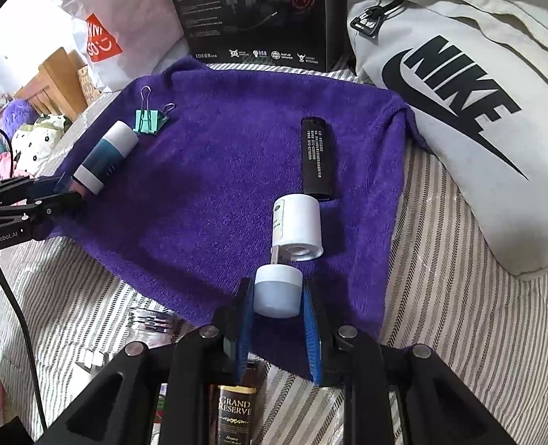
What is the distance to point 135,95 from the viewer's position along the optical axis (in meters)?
0.255

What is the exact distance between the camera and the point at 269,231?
0.162 metres

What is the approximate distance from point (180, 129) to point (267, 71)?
10.5 centimetres

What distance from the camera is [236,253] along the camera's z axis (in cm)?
15.9

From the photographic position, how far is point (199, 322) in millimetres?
109

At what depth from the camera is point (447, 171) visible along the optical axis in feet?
0.558

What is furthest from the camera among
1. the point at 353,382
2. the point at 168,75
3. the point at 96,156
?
the point at 168,75

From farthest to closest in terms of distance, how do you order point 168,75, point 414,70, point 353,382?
1. point 168,75
2. point 414,70
3. point 353,382

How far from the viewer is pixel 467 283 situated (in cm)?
12.9

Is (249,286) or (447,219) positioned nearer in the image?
(249,286)

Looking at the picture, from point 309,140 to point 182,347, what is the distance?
0.163 m

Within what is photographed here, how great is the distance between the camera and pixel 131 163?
0.712 feet

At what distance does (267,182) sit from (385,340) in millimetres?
137

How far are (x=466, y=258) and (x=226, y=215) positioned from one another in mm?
181

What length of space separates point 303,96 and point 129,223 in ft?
0.622

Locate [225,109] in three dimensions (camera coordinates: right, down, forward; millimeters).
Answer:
(-50, -117, 230)

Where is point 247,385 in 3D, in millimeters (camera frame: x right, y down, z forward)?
(-15, 92, 116)

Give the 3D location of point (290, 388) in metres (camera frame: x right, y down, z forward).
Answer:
(0.009, 0.097, 0.119)

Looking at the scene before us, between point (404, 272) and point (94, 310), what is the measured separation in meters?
0.241

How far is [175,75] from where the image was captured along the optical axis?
234 mm

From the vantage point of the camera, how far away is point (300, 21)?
0.202 metres

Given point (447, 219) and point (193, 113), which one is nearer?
point (447, 219)

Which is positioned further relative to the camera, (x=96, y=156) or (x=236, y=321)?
(x=96, y=156)
